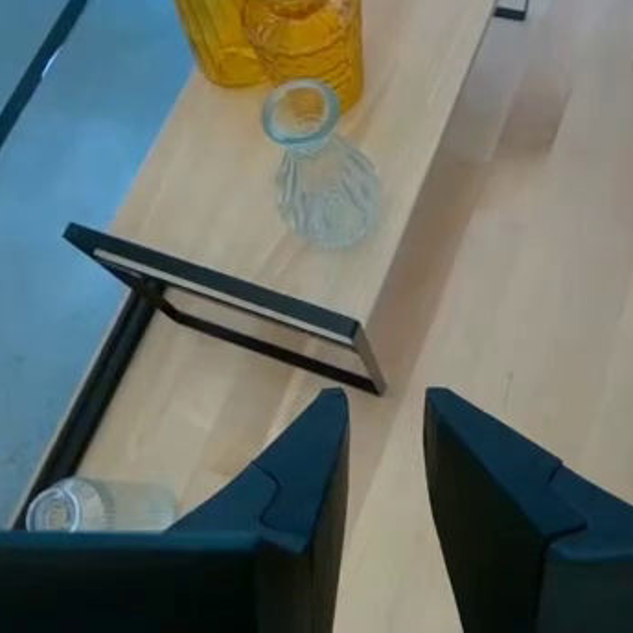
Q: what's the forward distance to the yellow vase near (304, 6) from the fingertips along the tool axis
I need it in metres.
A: 0.284 metres along the approach axis.
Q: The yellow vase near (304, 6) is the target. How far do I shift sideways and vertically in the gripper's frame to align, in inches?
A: You'd move 1.0 inches to the left and 4.0 inches up.
